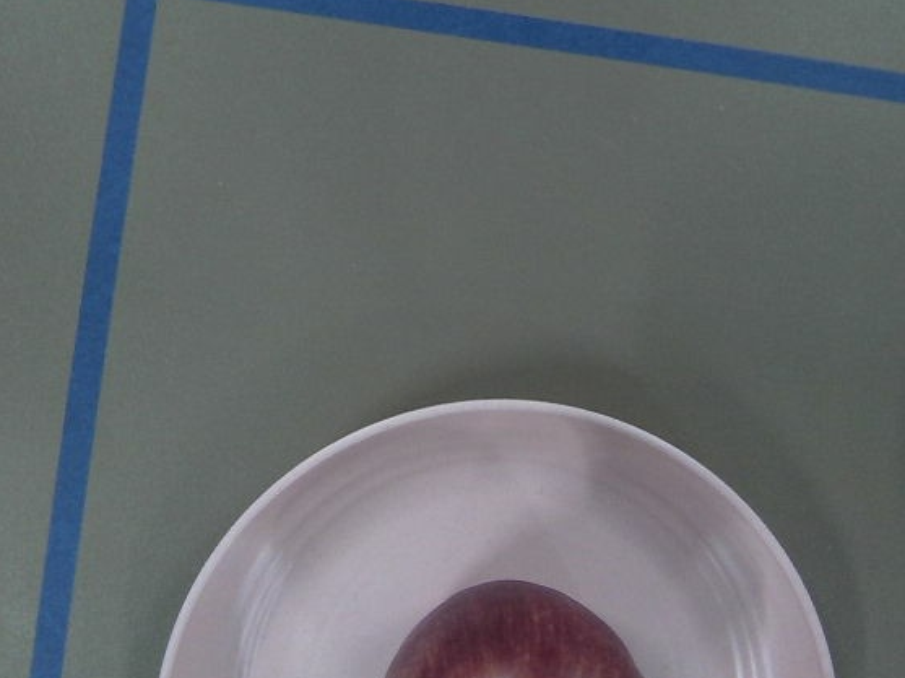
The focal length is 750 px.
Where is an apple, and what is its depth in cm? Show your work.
Location: (514, 664)
Edge pixels: (398, 654), (629, 654)
Size in the image = 629 - 398 = 231 px
Actual size: about 6.6 cm
Depth = focal length * actual size / size in the image = 750 * 6.6 / 231 = 21.4 cm
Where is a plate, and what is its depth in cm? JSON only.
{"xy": [351, 534], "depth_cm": 23.7}
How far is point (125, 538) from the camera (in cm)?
24.6
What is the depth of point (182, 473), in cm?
24.6
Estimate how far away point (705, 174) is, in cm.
24.9
